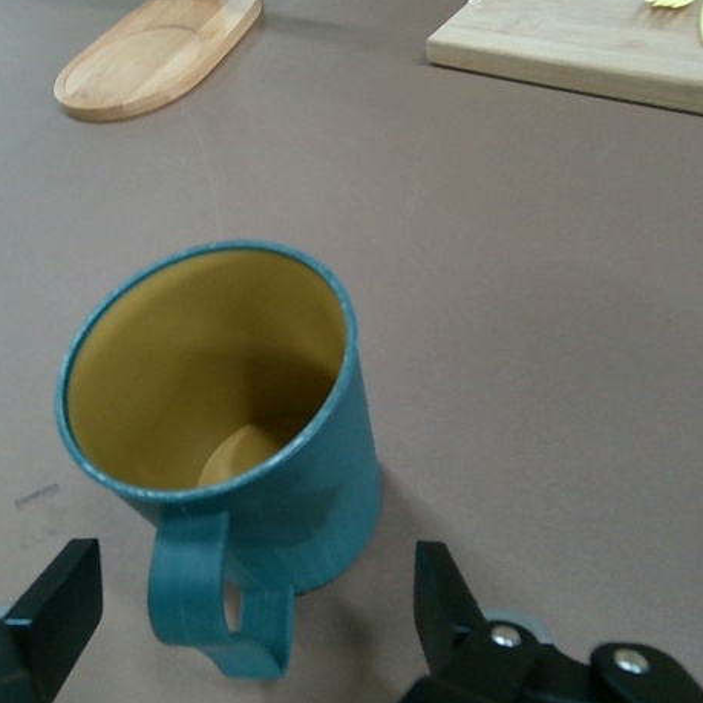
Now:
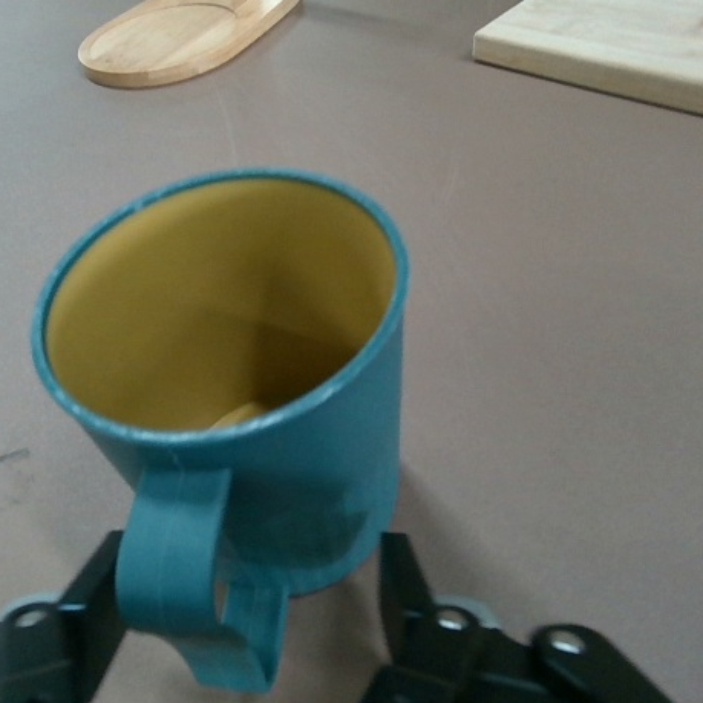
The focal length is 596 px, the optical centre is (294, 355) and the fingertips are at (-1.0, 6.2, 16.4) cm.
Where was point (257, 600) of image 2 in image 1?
[268, 600]
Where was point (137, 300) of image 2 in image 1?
[138, 361]
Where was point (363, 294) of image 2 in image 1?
[327, 334]
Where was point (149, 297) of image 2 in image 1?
[148, 356]
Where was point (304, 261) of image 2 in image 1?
[276, 309]
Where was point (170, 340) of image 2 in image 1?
[170, 385]
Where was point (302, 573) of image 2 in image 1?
[302, 575]
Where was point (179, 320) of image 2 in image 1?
[176, 368]
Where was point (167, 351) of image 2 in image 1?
[168, 394]
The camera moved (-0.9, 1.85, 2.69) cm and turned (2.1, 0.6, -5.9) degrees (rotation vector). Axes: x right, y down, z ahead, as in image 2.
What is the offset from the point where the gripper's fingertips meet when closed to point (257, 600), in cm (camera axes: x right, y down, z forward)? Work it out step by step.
In image 1: (268, 600)
Lens distortion: small
Corrected for the turn = (268, 600) rotated by (-2.1, -0.6, 5.9) degrees = (235, 622)
Parallax in x = 235 − 257 = -22 px
Pixels from centre = 235 − 294 = -59 px
Depth = (focal length × move right − pixels from centre × move ahead) / parallax = (596 × (-0.9) − (-59) × 2.69) / (-22) = (-536.4 − (-158.71)) / (-22) = -377.69 / (-22) = 17.2 cm
Right of the camera = (x − centre x) × depth / focal length = (257 − 294) × 17.2 / 596 = -1.1 cm
Down from the camera = (y − centre y) × depth / focal length = (600 − 355) × 17.2 / 596 = 7.1 cm
From the fingertips = (right, down, depth) − fingertips = (-1.1, 7.1, 17.2) − (-1.0, 6.2, 16.4) = (-0.1, 0.9, 0.8) cm
Between the fingers? maybe
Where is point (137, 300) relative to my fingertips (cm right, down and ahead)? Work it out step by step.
In image 1: (138, 361)
Lens distortion: small
Corrected for the turn = (138, 361) rotated by (-2.1, -0.6, 5.9) degrees = (130, 366)
Parallax in y = 366 − 300 = 66 px
Pixels from centre = 366 − 355 = 11 px
Depth = (focal length × move down − pixels from centre × move ahead) / parallax = (596 × 1.85 − 11 × 2.69) / 66 = (1102.6 − 29.59) / 66 = 1073.01 / 66 = 16.3 cm
Right of the camera = (x − centre x) × depth / focal length = (137 − 294) × 16.3 / 596 = -4.3 cm
Down from the camera = (y − centre y) × depth / focal length = (300 − 355) × 16.3 / 596 = -1.5 cm
From the fingertips = (right, down, depth) − fingertips = (-4.3, -1.5, 16.3) − (-1.0, 6.2, 16.4) = (-3.3, -7.7, -0.1) cm
Between the fingers? no
